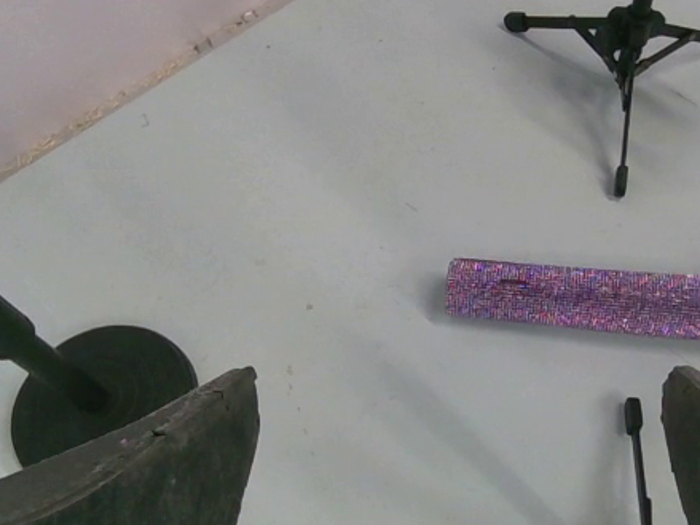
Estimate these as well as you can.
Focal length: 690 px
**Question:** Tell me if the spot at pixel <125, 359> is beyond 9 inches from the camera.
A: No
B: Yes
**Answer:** B

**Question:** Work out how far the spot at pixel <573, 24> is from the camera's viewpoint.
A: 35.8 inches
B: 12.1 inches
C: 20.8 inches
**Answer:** C

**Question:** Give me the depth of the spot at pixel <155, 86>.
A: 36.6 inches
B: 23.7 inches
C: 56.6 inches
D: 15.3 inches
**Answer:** B

